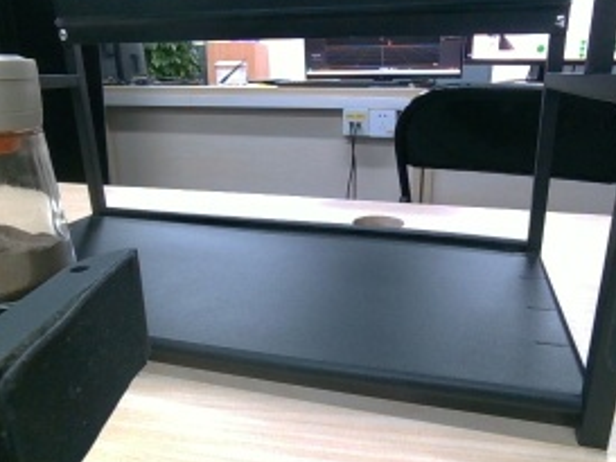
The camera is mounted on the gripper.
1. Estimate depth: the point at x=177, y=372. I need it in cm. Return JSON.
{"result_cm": 27}
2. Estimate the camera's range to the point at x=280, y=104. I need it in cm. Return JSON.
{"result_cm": 175}
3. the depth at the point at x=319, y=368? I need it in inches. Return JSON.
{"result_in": 10}
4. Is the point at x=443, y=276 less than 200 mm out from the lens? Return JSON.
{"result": false}
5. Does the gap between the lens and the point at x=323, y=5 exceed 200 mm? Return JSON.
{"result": true}
